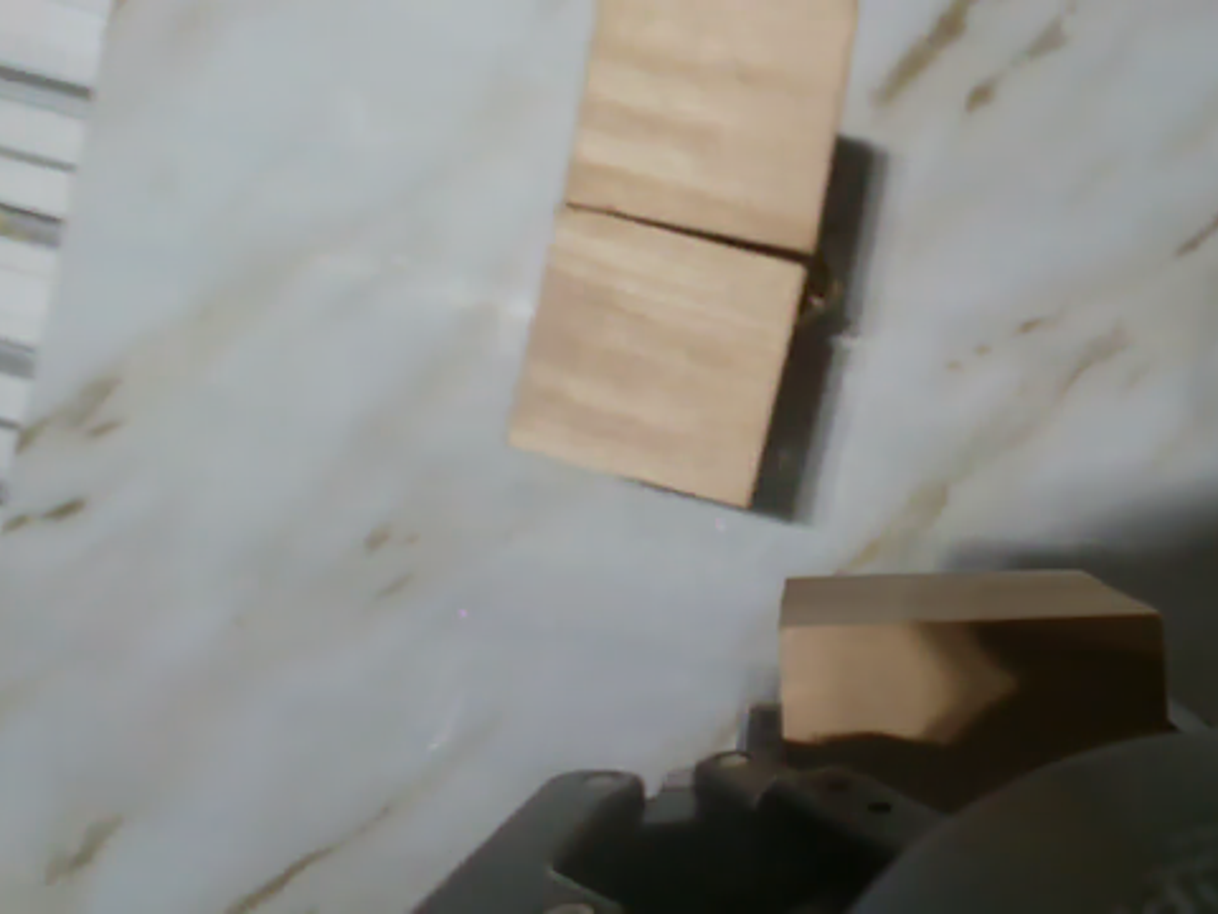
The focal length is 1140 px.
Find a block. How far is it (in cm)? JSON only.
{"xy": [666, 318], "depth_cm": 27.1}
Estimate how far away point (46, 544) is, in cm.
39.3
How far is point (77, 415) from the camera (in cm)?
39.1
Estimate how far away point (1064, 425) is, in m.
0.39
